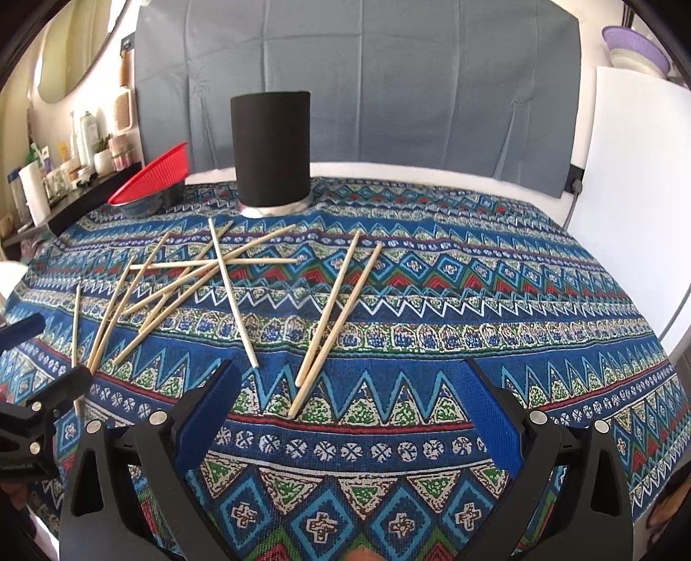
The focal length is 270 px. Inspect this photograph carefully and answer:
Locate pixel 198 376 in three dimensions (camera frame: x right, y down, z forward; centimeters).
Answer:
(-9.4, 5.8, 14.6)

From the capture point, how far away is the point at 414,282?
227mm

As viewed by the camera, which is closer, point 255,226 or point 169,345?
point 169,345

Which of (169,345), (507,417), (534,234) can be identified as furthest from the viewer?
(534,234)

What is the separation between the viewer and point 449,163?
53.6 cm

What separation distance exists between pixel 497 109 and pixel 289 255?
581 millimetres

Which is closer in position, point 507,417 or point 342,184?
point 507,417

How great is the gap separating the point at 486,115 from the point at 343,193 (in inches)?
15.92

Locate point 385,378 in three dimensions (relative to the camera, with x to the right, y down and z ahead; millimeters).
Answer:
(25, 55, 154)

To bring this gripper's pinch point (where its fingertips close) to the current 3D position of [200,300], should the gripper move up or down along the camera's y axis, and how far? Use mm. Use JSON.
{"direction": "up", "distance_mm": 25}

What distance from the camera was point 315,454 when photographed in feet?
0.38

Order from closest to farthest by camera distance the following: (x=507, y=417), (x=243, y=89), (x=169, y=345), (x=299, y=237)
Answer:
(x=507, y=417)
(x=169, y=345)
(x=299, y=237)
(x=243, y=89)

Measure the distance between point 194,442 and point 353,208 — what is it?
33.1cm

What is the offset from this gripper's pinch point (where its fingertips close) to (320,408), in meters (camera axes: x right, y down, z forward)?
(-0.014, 0.031, 0.008)

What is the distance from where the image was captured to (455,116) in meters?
0.46

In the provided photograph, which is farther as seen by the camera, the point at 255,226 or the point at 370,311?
the point at 255,226

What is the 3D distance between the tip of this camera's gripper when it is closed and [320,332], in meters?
0.05

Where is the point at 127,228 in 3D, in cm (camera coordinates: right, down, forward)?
(-36.1, -9.8, 32.5)

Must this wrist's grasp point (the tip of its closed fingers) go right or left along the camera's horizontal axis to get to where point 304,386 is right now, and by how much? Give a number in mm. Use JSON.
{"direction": "left", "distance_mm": 24}

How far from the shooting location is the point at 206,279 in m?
0.22

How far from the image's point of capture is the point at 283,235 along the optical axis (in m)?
0.29

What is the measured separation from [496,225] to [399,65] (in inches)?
15.22

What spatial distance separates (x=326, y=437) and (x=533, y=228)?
1.436 ft

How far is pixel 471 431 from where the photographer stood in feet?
0.40

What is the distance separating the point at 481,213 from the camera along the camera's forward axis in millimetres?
382

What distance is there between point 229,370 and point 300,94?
12.27 inches

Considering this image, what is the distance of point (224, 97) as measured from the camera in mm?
437
